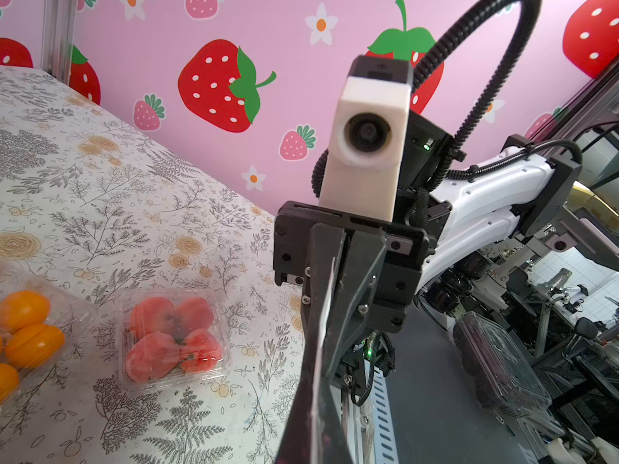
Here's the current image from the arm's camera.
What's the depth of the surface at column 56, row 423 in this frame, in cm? approximately 19.7 centimetres
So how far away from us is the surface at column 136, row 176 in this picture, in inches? approximately 18.5 inches
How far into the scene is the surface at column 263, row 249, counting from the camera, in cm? approximately 50.8 centimetres
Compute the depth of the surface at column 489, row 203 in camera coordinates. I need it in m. approximately 0.301 metres
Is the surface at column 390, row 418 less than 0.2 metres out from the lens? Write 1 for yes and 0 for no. 0
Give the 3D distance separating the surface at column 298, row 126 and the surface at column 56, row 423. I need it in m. approximately 0.562 metres
